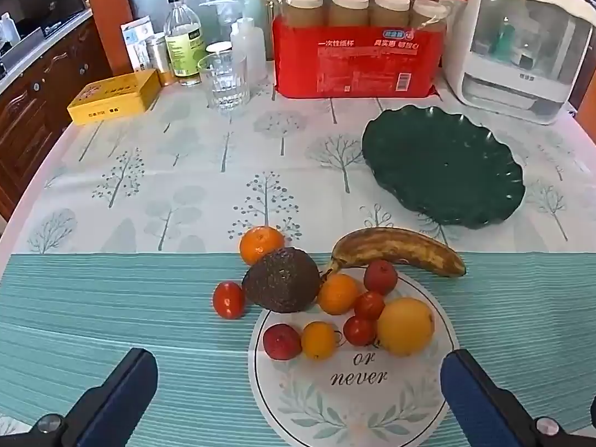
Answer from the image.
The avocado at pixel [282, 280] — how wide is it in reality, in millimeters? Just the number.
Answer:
65
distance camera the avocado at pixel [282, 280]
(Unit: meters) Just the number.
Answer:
0.295
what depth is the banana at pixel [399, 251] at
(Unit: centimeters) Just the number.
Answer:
33.6
